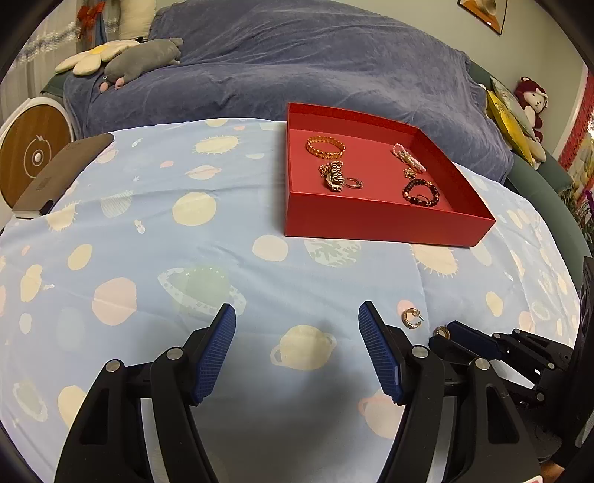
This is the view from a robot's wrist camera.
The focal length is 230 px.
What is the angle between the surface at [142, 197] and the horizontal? About 0 deg.
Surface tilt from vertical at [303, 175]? About 89 deg.
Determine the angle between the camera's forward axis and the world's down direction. About 40 deg.
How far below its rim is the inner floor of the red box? About 4.7 centimetres.
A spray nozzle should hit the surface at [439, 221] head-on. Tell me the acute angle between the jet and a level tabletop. About 0 deg.
